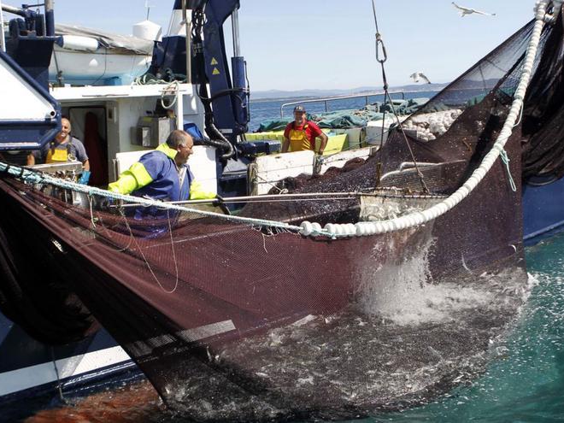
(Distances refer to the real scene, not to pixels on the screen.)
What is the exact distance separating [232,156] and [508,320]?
167 inches

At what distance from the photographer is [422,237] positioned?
5946mm

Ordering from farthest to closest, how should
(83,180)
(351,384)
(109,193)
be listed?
(83,180), (351,384), (109,193)

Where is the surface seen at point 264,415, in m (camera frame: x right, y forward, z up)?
(-0.12, 4.90, -1.43)

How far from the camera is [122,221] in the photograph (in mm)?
4337

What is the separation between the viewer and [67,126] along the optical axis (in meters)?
7.38

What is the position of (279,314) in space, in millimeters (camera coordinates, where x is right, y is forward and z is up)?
(-15, 4908, -727)

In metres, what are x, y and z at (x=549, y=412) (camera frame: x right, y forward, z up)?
(2.05, 5.29, -1.54)

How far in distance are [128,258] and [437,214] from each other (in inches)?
98.6

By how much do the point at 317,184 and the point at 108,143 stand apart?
3173mm

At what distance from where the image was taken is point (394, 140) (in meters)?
7.38

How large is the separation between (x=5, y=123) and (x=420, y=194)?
3.49 metres

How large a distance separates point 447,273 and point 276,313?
2.03m

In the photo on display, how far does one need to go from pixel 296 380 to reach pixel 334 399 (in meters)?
0.32

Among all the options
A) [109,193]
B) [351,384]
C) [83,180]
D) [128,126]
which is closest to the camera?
[109,193]

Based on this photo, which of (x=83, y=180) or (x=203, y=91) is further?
(x=203, y=91)

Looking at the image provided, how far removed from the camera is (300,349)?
5.06 m

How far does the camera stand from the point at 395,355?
5.46m

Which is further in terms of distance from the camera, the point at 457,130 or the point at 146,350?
the point at 457,130

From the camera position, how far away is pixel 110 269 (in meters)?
4.17

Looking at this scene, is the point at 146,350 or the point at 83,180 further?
the point at 83,180

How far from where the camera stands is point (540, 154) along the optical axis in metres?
7.18

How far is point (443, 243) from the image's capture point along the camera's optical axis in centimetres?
615
